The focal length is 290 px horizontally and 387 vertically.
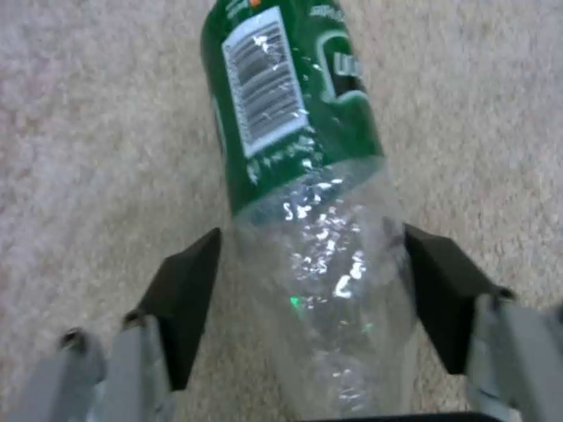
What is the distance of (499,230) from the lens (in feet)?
0.47

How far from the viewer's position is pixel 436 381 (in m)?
0.12

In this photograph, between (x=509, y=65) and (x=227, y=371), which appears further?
(x=509, y=65)

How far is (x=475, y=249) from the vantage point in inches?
5.48

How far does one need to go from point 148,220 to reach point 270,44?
0.259 feet

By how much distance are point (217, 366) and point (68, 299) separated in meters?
0.07

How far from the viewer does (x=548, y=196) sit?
14.8 centimetres

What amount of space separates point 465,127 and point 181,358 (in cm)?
15.8

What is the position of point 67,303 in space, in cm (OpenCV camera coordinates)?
(-8.9, 3.0, 12.1)

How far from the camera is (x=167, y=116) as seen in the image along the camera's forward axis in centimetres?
14.0

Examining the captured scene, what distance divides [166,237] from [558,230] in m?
0.19

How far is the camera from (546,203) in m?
0.15

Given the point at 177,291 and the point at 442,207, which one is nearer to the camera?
the point at 177,291

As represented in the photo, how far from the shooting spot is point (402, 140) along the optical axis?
148 millimetres

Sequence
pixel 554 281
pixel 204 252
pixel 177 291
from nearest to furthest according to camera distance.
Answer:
pixel 177 291, pixel 204 252, pixel 554 281

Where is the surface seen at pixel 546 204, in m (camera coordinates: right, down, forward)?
(0.136, -0.002, 0.147)

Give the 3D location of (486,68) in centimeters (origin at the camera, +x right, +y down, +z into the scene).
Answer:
(11.5, -5.8, 16.0)

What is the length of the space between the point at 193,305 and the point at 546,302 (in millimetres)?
160

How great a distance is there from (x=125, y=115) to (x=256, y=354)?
0.10 metres

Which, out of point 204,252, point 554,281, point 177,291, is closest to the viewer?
point 177,291

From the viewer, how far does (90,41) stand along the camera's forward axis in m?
0.14

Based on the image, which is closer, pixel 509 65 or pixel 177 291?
pixel 177 291

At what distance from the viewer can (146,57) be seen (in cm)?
14.5
